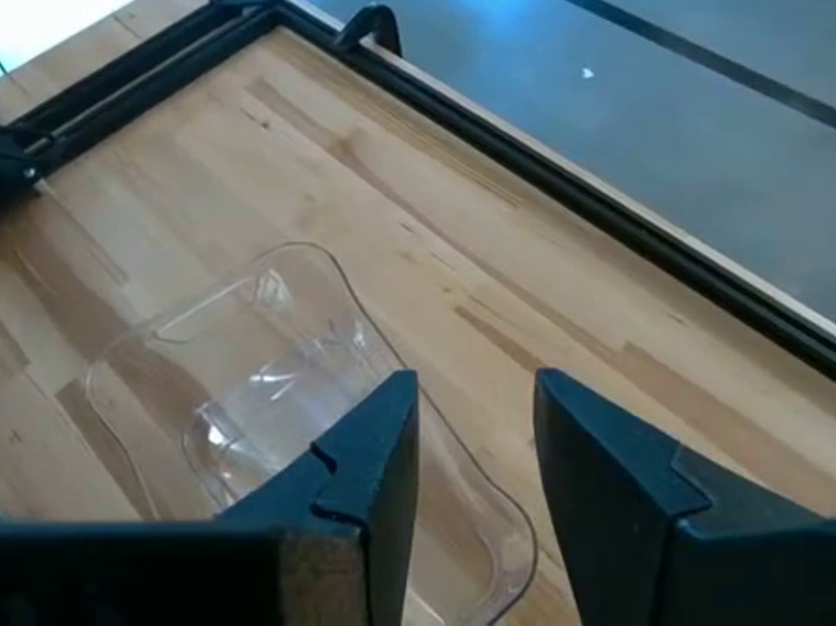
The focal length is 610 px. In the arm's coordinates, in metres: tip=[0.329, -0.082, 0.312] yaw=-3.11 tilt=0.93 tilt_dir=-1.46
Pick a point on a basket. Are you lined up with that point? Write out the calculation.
Basket: pixel (265, 402)
Spot straight below the gripper: (502, 595)
Offset right in the image ≈ -0.169 m
Offset up in the image ≈ 0.133 m
Image right, in the arm's axes = (cos(yaw), sin(yaw)) = (cos(-3.11), sin(-3.11)) = (-1.000, -0.032)
Image up, in the arm's axes = (-sin(yaw), cos(yaw)) = (0.032, -1.000)
Move = offset right × image right + offset up × image up = -0.169 × (-1.000, -0.032) + 0.133 × (0.032, -1.000) = (0.173, -0.128) m
Goal = tip + move = (0.329, -0.082) + (0.173, -0.128) = (0.502, -0.210) m
Length of the move = √(0.173² + (-0.128)²) = 0.215 m
Lined up (within 0.02 m)? 0.215 ≥ 0.02, so no
